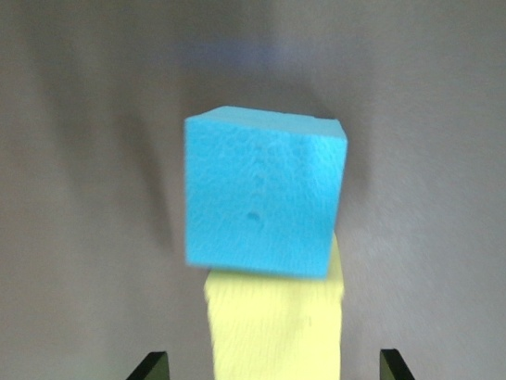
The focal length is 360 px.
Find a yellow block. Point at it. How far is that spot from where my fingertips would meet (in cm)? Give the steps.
Where the fingertips would meet: pixel (275, 354), depth ≈ 16.4 cm
Yellow block: pixel (274, 324), depth ≈ 15.6 cm
Forward = object depth - fingertip depth = 15.6 - 16.4 = -0.8 cm
Right of the fingertips ≈ 0.0 cm
Down from the fingertips ≈ -1.6 cm
Total distance = √(forward² + right² + down²) = √((-0.8)² + 0.0² + (-1.6)²) = 1.8 cm
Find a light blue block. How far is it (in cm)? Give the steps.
Pixel: (264, 171)
Opposite edges: (186, 183), (339, 200)
Span in pixels = √((339 - 186)² + (200 - 183)²) = 154 px
Physical span ≈ 5.8 cm
Distance from the camera = focal length · physical span / span in pixels = 360 · 5.8 / 154 = 13.6 cm
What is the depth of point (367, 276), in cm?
21.8
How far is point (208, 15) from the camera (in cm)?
17.1
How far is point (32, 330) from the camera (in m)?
0.240
